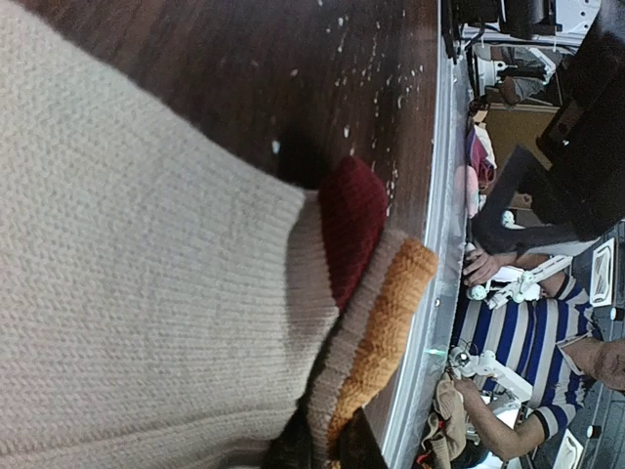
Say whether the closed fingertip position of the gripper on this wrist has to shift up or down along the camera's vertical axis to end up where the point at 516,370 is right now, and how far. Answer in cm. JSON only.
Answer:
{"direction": "down", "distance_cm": 34.9}

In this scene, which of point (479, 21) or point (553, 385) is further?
point (553, 385)

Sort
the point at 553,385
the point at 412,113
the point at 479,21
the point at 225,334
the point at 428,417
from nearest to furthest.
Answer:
1. the point at 225,334
2. the point at 412,113
3. the point at 479,21
4. the point at 428,417
5. the point at 553,385

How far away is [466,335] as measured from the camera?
955 millimetres

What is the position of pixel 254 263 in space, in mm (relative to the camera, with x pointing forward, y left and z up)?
(68, 14, -4)

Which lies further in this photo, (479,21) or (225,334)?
(479,21)

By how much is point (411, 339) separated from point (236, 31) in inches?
10.02

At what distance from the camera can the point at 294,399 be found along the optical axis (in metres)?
0.08

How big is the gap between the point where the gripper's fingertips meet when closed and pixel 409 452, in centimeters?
38.9

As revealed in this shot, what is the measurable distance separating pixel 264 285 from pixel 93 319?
0.04 metres

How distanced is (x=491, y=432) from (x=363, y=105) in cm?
96.2

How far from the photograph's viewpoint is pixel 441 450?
20.30 inches

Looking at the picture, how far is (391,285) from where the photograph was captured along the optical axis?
0.259ft

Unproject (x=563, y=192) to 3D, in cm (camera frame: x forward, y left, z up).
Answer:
(13.6, -12.5, 2.6)

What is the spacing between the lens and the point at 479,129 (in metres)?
0.63

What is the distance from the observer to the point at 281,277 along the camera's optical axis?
0.07 metres

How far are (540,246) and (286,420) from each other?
0.387 feet

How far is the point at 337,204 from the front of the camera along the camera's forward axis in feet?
0.27

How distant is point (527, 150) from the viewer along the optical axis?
147 mm

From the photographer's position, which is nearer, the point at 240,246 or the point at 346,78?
the point at 240,246

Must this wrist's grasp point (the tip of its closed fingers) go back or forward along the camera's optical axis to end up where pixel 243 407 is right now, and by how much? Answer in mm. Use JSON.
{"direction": "back", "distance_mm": 27}

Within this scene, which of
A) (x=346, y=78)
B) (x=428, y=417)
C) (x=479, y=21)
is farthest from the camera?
(x=428, y=417)

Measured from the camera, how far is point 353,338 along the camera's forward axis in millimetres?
78

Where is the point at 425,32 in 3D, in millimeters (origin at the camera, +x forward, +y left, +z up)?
(231, -89, 180)

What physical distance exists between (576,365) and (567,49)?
0.94m

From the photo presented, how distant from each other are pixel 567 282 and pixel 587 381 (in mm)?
351

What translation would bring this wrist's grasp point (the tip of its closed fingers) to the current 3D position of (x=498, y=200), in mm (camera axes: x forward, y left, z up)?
(34, -75, 72)
